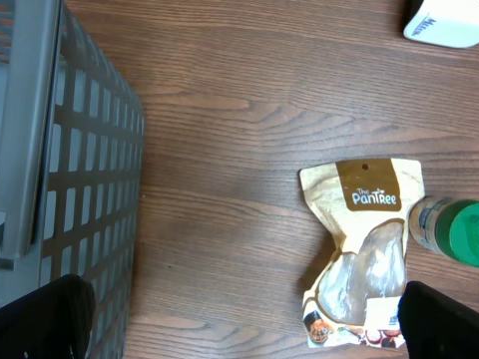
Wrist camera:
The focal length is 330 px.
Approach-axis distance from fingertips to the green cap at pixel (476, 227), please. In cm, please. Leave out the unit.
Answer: 20
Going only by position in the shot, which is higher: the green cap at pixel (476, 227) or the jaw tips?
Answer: the green cap at pixel (476, 227)
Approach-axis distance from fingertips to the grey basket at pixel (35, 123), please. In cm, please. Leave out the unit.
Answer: 6
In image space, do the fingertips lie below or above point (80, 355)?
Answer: above
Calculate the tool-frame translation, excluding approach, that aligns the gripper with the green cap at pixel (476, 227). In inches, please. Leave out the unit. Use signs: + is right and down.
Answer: [+9, +4]
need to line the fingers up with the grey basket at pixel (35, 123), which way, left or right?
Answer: left
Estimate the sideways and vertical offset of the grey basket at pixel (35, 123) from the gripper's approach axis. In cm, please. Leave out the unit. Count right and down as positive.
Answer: [-9, -4]
